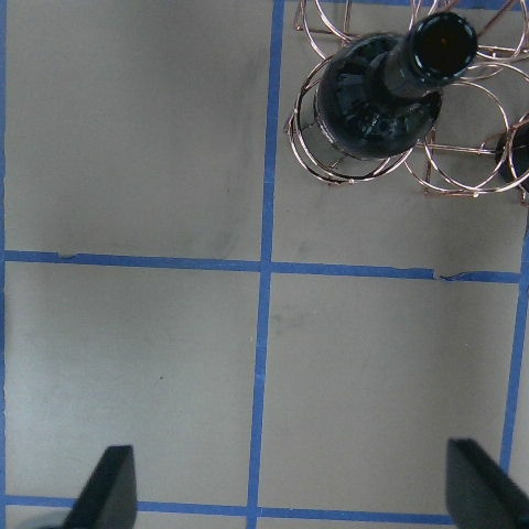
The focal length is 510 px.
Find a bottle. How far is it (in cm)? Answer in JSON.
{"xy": [377, 96], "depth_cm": 26.9}
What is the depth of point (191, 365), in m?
0.48
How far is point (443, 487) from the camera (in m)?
0.49
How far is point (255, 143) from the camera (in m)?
0.46
